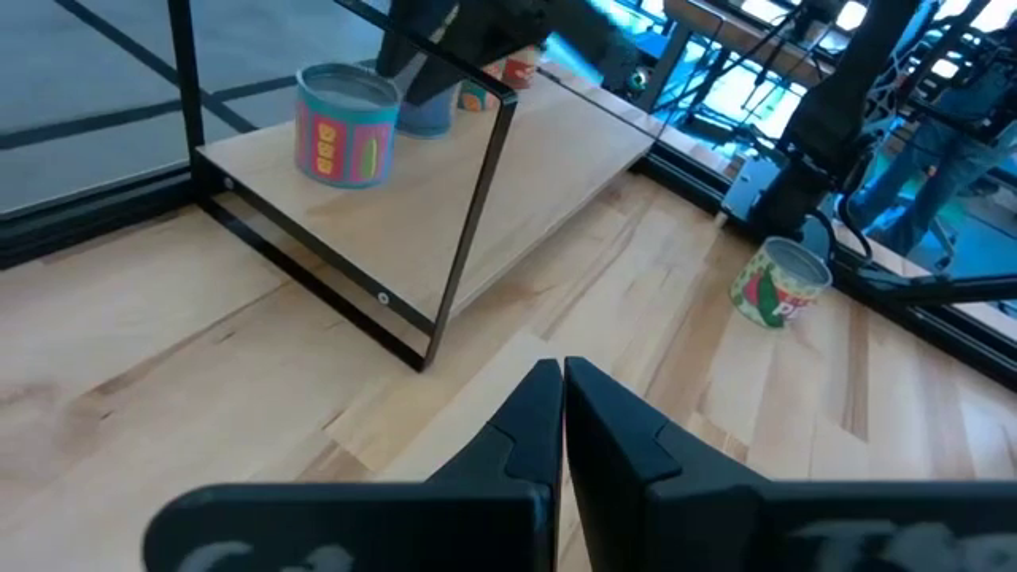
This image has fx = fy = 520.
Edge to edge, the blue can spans 6.1 cm.
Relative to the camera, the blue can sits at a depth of 31.1 cm.
